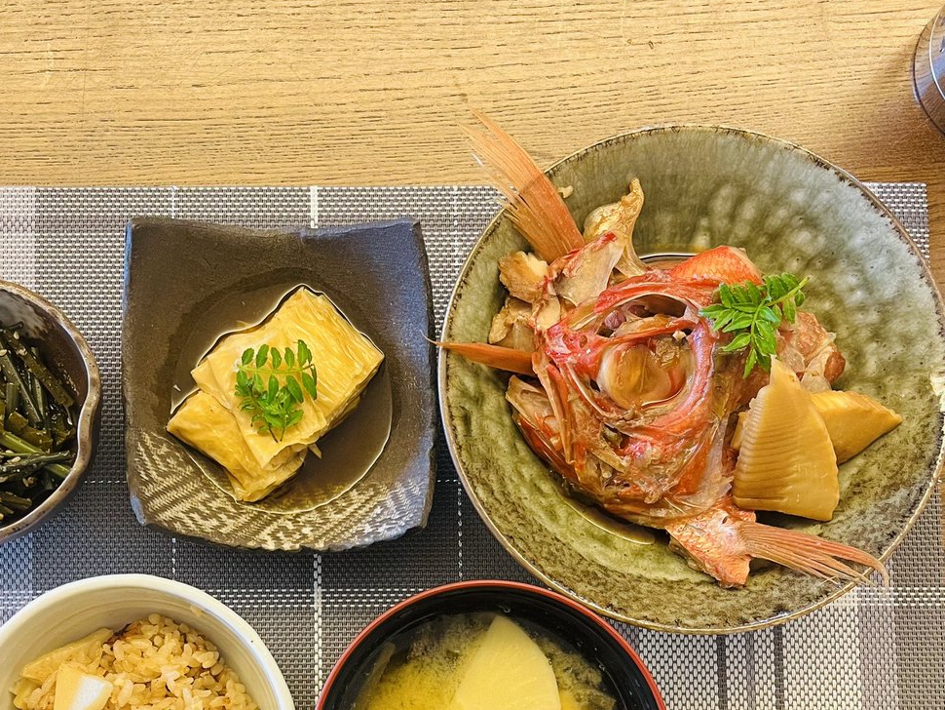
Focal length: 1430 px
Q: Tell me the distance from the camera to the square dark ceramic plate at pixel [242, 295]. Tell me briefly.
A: Looks like 51.8 cm.
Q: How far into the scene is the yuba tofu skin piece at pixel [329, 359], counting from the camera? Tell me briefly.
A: Looks like 49.8 cm.
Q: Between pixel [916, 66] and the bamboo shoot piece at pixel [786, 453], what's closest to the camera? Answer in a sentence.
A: The bamboo shoot piece at pixel [786, 453] is closer to the camera.
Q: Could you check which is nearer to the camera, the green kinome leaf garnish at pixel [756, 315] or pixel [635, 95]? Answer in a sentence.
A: The green kinome leaf garnish at pixel [756, 315] is nearer.
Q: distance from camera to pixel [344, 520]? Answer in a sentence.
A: I'd say 49.4 cm.
